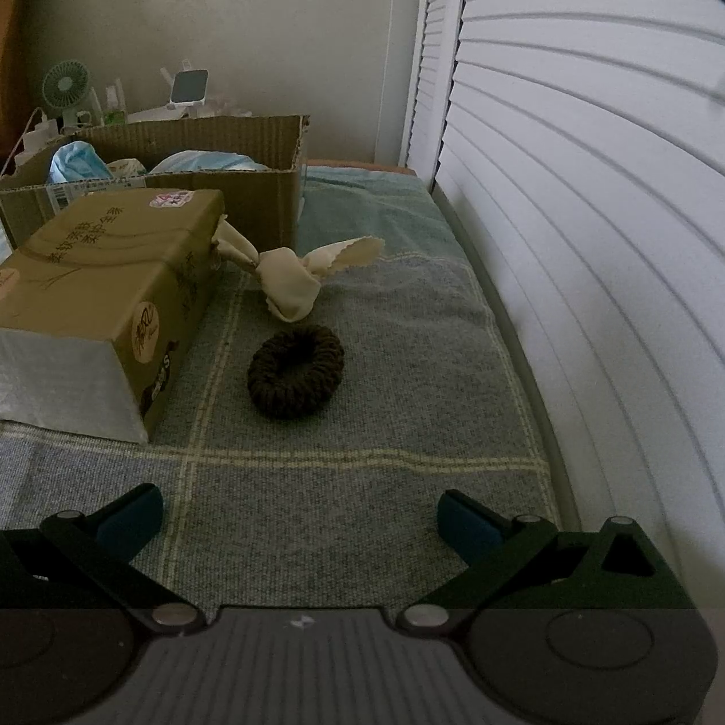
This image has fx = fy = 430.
The Euclidean distance from the knotted cream cloth seen at 289,280 to the cardboard box seen at 76,337 measures 108 millimeters.
By my estimate, the knotted cream cloth seen at 289,280 is 202 millimeters from the camera.
Between the dark scrunchie seen at 295,370 and the cardboard box seen at 76,337, the greater distance from the camera belongs to the dark scrunchie.
For the dark scrunchie seen at 295,370, the width is 42 millimeters.
